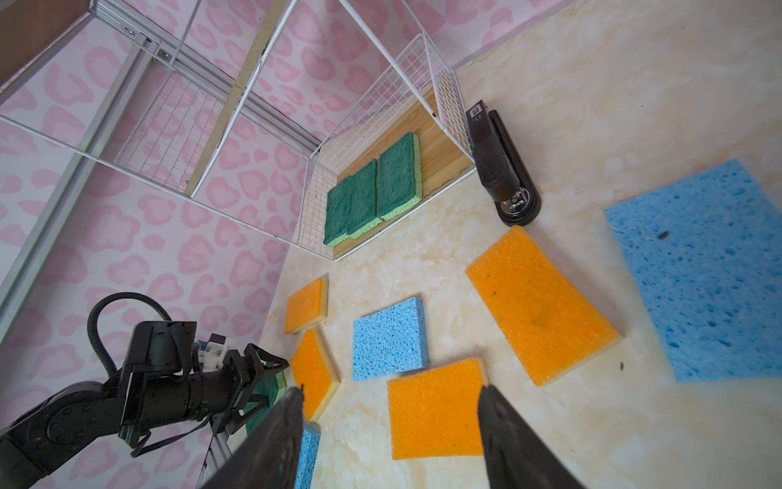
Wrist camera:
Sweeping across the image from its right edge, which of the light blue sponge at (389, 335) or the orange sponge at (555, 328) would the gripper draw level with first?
The orange sponge
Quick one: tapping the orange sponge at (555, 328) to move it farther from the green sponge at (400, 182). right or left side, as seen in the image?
Left
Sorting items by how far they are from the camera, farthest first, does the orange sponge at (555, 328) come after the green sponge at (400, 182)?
Yes
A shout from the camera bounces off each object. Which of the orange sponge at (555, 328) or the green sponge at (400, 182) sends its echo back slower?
The green sponge
